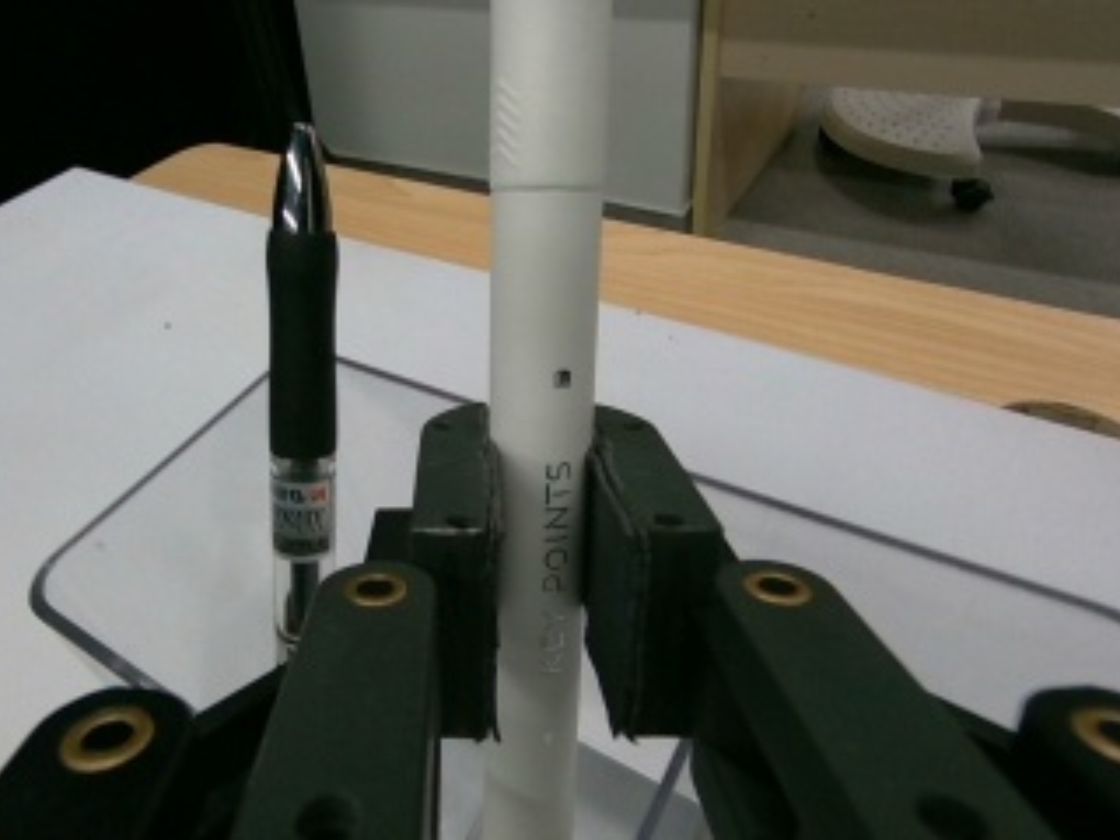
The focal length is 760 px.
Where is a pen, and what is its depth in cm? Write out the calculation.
Location: (302, 236)
Edge pixels: (271, 392), (334, 392)
Size in the image = 334 − 271 = 63 px
True size ≈ 1.0 cm
Depth = focal length × true size / size in the image = 760 × 1.0 / 63 = 12.1 cm
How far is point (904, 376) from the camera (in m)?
0.29
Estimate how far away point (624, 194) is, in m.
1.47
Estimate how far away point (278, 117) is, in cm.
140.2
